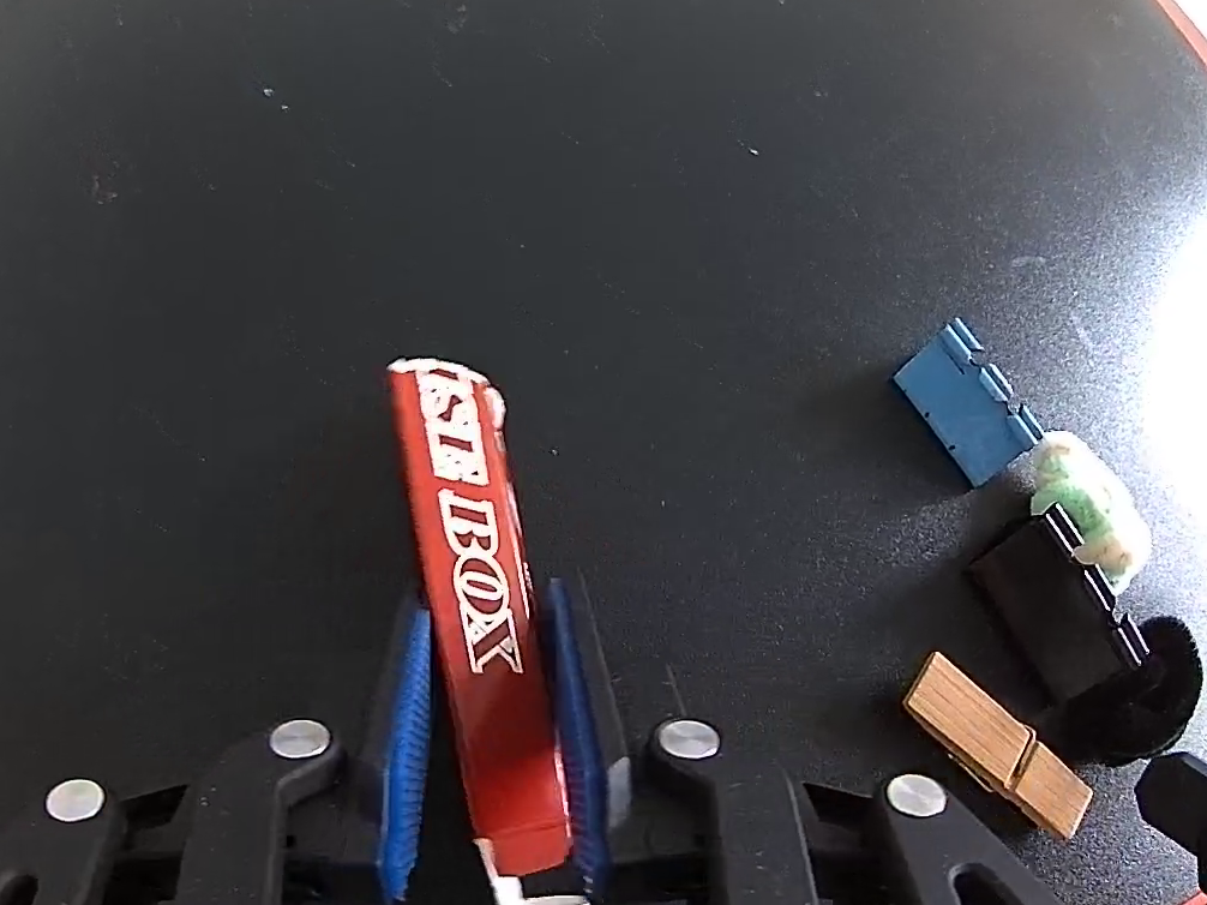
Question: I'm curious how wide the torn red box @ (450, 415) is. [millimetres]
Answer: Approximately 15 millimetres

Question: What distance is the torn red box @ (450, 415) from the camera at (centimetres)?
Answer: Approximately 11.9 centimetres

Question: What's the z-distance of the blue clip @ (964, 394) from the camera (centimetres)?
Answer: Approximately 13.2 centimetres

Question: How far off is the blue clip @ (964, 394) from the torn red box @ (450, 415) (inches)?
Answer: Approximately 4.2 inches

